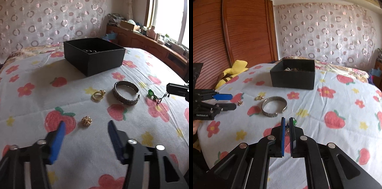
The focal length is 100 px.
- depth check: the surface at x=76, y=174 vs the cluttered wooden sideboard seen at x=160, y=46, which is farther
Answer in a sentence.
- The cluttered wooden sideboard seen at x=160, y=46 sits farther back.
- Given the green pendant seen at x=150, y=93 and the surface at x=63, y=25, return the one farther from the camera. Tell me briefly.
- Farther: the surface at x=63, y=25
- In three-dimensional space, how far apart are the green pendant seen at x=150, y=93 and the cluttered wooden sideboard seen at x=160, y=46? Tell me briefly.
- Roughly 134.8 cm in a straight line.
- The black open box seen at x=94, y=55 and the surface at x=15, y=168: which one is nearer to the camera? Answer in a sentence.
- The surface at x=15, y=168 is the nearer one.
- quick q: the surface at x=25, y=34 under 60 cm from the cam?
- No
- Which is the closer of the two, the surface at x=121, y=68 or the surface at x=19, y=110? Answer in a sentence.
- The surface at x=19, y=110 is closer.
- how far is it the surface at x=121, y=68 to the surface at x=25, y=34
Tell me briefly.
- 200.5 cm or so.
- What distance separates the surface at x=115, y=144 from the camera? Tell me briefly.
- About 8.2 cm.
